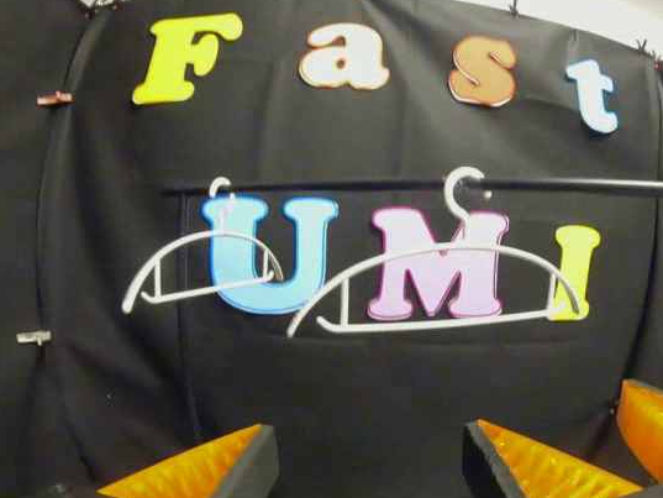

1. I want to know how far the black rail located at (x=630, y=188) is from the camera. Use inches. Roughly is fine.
13 inches
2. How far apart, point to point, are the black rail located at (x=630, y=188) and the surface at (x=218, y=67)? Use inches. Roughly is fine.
39 inches
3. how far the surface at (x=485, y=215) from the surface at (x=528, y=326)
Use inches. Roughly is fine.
14 inches
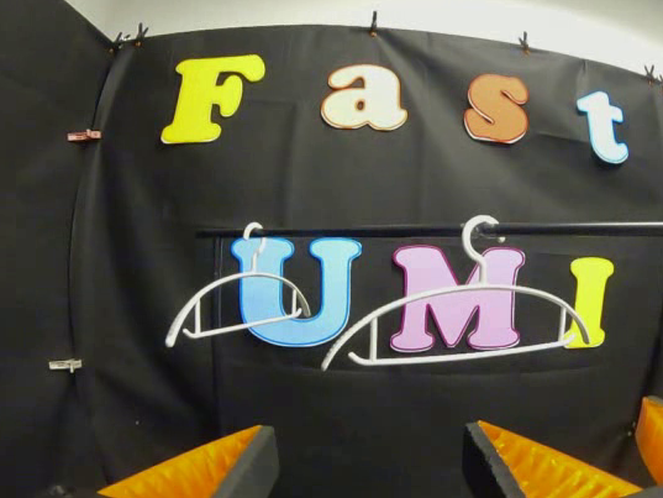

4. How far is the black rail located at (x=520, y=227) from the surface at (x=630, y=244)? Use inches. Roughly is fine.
33 inches
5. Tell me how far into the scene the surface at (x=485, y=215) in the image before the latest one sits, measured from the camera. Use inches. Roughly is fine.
37 inches
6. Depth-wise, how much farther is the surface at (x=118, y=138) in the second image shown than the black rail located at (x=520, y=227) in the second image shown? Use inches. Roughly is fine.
23 inches
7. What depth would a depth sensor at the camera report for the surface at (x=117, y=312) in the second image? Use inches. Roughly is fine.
39 inches
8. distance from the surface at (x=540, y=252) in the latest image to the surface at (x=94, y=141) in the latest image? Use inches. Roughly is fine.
53 inches
